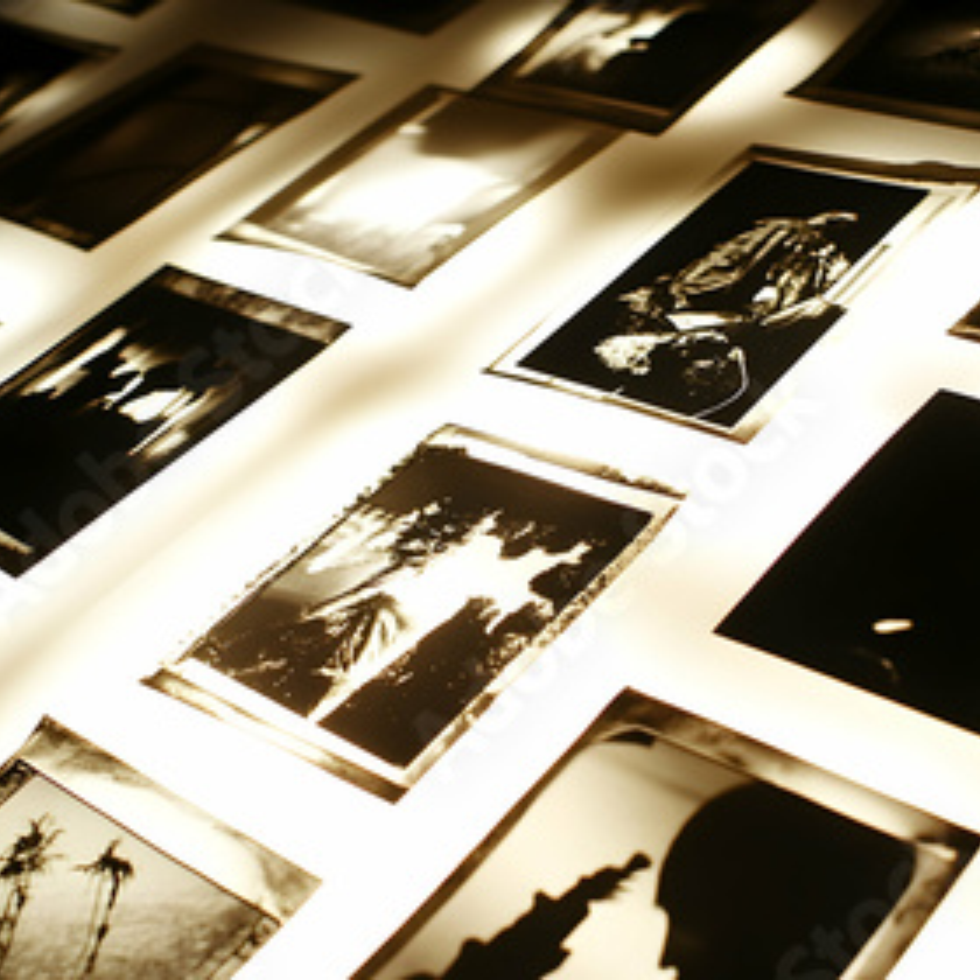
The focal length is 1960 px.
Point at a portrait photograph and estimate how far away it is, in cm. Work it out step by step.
Position in the image: (418, 603)
Edges: (222, 715), (649, 484)
Size in pixels = √((649 - 222)² + (715 - 484)²) = 485 px
True size ≈ 12.6 cm
Distance from the camera = focal length × true size / size in pixels = 1960 × 12.6 / 485 = 50.9 cm
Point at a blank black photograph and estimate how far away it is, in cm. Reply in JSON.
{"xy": [971, 565], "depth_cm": 47.9}
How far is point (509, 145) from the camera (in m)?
0.671
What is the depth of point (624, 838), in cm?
44.2
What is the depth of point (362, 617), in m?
0.508
